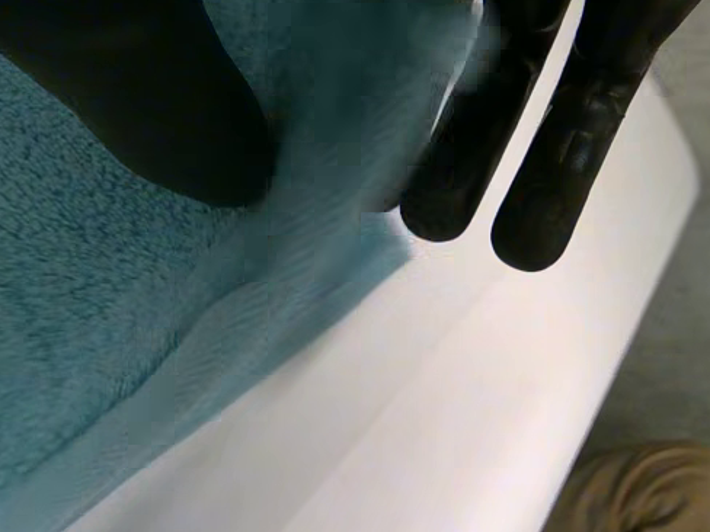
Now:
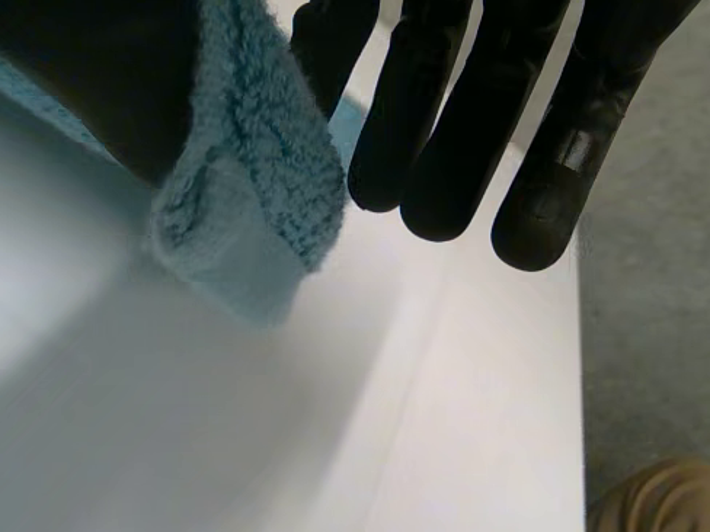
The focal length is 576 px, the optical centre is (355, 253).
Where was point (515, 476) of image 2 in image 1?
[523, 405]
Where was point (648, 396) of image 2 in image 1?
[701, 381]
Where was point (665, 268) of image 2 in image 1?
out of view
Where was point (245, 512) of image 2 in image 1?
[300, 357]
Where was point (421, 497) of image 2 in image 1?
[435, 393]
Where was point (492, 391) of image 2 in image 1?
[532, 332]
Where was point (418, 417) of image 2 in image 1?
[457, 332]
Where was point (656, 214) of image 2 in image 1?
out of view
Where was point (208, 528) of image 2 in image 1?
[272, 359]
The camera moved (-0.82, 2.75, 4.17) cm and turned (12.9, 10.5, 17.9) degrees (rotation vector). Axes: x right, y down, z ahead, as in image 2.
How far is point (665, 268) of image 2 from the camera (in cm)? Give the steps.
Same point in image 1: out of view, so can't triangulate
Depth ~ 68.4 cm
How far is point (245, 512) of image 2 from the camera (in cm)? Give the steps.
Same point in image 1: (300, 357)
Lens distortion: small
With the camera's turn undone = (300, 357) rotated by (-12.9, -10.5, -17.9) degrees = (244, 534)
Disparity in y = 534 - 512 = 22 px
Pixels from centre = 534 - 253 = 281 px
Depth = (focal length * move down - pixels from centre * move ahead) / disparity = (576 * 2.75 - 281 * 4.17) / 22 = (1584 - 1171.77) / 22 = 412.23 / 22 = 18.7 cm
